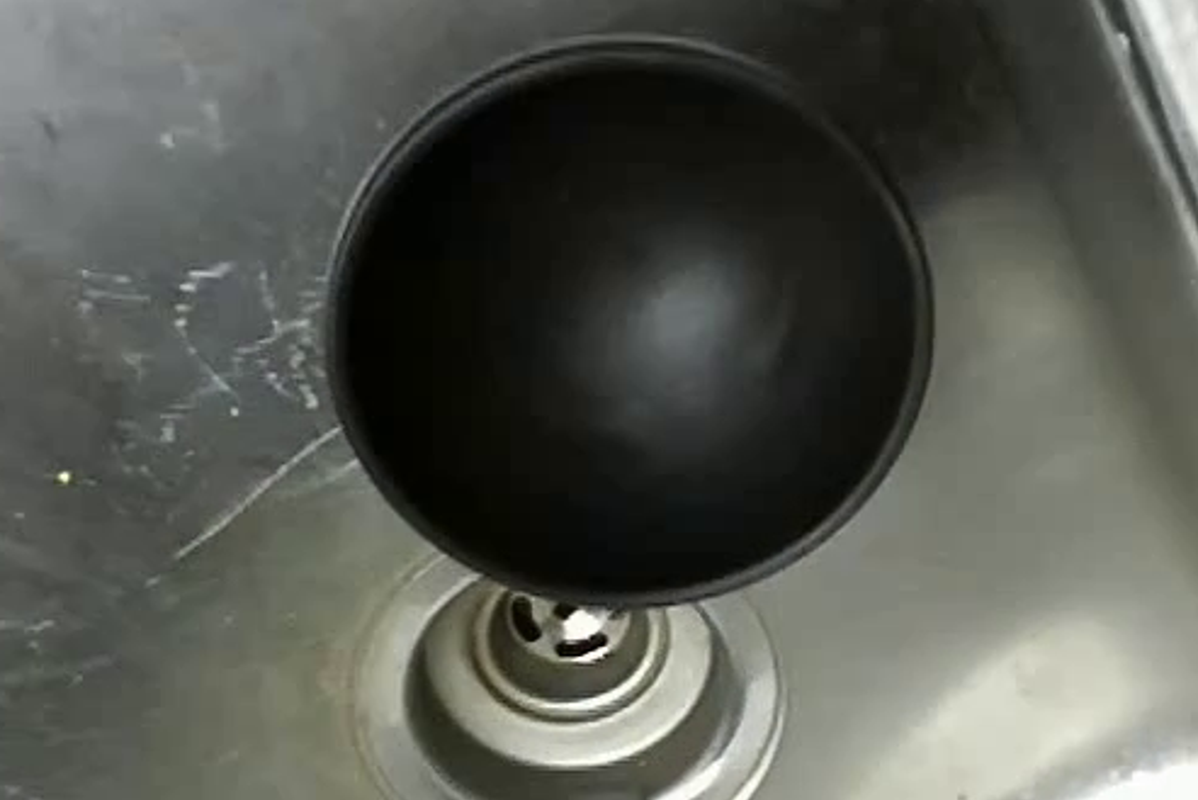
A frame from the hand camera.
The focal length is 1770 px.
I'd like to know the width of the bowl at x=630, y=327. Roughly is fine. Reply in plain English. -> Around 121mm across.
